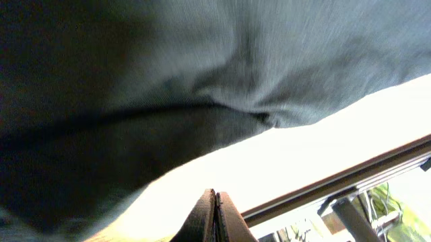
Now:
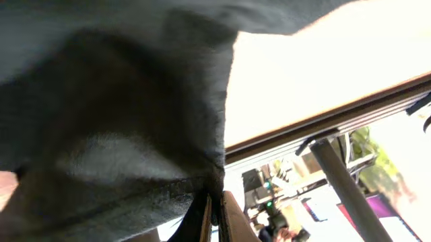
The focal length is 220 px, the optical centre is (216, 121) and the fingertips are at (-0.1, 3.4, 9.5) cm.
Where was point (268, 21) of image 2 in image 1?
[297, 118]
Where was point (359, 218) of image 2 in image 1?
out of view
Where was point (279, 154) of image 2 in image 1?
[301, 215]
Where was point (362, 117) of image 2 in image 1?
[379, 175]
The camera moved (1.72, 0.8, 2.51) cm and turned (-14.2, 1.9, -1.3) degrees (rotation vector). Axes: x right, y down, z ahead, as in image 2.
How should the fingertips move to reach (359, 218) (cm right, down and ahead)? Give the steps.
Match in image 1: out of view, so can't triangulate
Depth by eye: about 22.8 cm
Right of the camera: about 15.1 cm
Down from the camera: about 10.2 cm
Offset = (right, down, depth) - fingertips = (15.1, 10.2, 22.8) - (-0.1, 3.4, 9.5) = (15.2, 6.8, 13.3) cm
Between the fingers? no
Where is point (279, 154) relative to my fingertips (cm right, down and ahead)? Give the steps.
Match in image 1: (301, 215)
Lens distortion: small
Without the rotation = (301, 215) rotated by (14.2, -1.9, 1.3) degrees = (286, 157)
Parallax in x = 286 - 279 = 7 px, too small to triangulate
Depth by eye: about 27.4 cm
Right of the camera: about 8.0 cm
Down from the camera: about 4.2 cm
Offset = (right, down, depth) - fingertips = (8.0, 4.2, 27.4) - (-0.1, 3.4, 9.5) = (8.1, 0.8, 17.9) cm
Between the fingers? no
